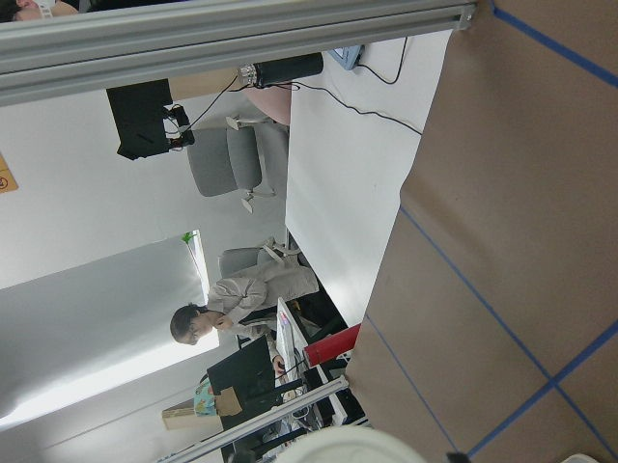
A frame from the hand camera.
camera depth of pixel 545,121:
22 inches.
pixel 519,208 distance to camera:
25 inches.
lens-to-pixel 530,28 distance:
21 inches.
which nearer pixel 516,271 vs pixel 349,200:
Pixel 516,271.
